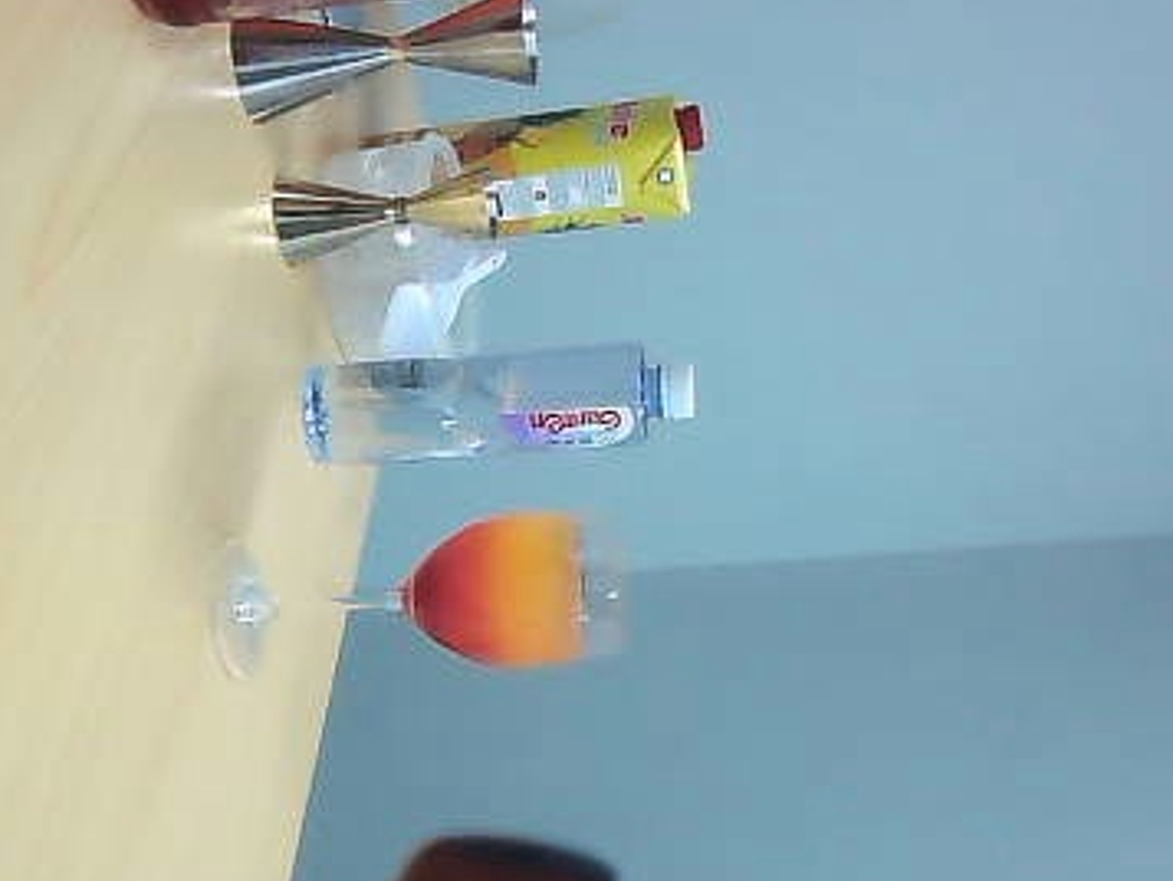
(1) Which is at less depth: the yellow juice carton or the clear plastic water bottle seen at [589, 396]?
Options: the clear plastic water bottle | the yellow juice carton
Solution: the clear plastic water bottle
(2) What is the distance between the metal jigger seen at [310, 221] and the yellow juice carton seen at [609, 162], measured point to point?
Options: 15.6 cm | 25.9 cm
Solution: 25.9 cm
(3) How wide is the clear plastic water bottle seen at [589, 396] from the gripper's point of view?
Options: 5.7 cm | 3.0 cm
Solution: 5.7 cm
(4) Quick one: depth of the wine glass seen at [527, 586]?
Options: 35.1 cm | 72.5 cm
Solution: 72.5 cm
